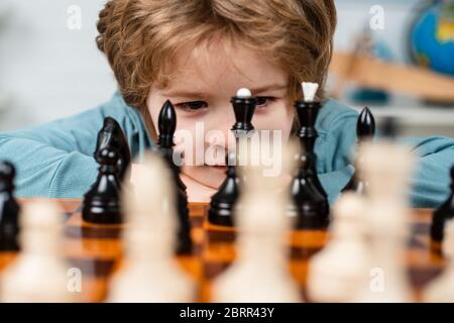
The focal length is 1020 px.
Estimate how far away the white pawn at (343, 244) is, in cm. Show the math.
Edge pixels: (362, 195), (326, 302)
True span: about 6.0 cm
Span in the image = sqrt((362 - 326)^2 + (302 - 195)^2) = 113 px
Depth = focal length * true span / span in the image = 1020 * 6.0 / 113 = 54.2 cm
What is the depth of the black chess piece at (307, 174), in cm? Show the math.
Edge pixels: (301, 100), (312, 228)
True span: about 8.1 cm
Span in the image = sqrt((312 - 301)^2 + (228 - 100)^2) = 128 px
Depth = focal length * true span / span in the image = 1020 * 8.1 / 128 = 64.5 cm
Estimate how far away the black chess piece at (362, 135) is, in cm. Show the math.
Edge pixels: (368, 108), (350, 190)
True span: about 5.6 cm
Span in the image = sqrt((368 - 350)^2 + (190 - 108)^2) = 84 px
Depth = focal length * true span / span in the image = 1020 * 5.6 / 84 = 68.0 cm
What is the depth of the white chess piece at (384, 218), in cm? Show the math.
Edge pixels: (386, 140), (385, 302)
True span: about 8.7 cm
Span in the image = sqrt((386 - 385)^2 + (302 - 140)^2) = 162 px
Depth = focal length * true span / span in the image = 1020 * 8.7 / 162 = 54.8 cm
